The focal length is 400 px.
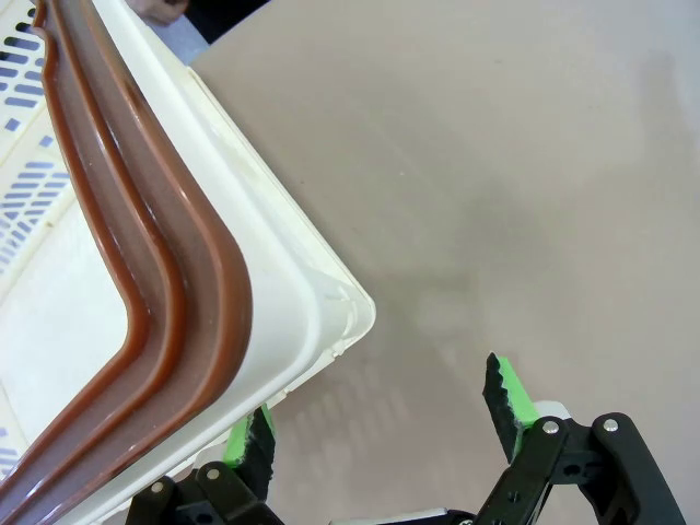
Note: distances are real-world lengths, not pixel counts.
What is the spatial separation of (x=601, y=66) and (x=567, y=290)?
0.599 feet

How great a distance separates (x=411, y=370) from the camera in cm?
23.8

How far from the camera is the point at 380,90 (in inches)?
10.28

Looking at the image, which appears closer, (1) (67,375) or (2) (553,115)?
(2) (553,115)

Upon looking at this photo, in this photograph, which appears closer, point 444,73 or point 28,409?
point 444,73

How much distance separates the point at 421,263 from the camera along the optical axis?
9.62 inches

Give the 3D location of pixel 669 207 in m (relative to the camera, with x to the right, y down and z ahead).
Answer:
(0.233, -0.045, 0.219)

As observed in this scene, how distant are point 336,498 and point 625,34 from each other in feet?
1.414

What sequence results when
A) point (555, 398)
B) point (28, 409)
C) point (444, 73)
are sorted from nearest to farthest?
point (555, 398)
point (444, 73)
point (28, 409)

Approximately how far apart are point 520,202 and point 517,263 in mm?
39

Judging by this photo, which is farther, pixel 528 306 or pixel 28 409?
pixel 28 409

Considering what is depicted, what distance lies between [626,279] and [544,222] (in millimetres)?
72

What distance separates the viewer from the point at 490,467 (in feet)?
0.732

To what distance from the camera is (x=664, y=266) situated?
217 millimetres

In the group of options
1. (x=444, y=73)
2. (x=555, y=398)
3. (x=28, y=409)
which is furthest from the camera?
(x=28, y=409)

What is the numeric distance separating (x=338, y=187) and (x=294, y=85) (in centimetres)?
9.1

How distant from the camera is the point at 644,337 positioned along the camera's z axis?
0.215 meters

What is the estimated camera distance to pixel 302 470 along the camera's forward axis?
0.793 ft

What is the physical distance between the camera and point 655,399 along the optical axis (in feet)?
0.682

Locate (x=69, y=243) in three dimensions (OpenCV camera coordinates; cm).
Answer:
(-24.8, -2.3, 28.8)

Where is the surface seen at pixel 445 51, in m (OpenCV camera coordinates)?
(0.070, -0.161, 0.257)

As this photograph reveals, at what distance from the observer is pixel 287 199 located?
10.02 inches

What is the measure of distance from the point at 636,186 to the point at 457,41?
16.9 cm
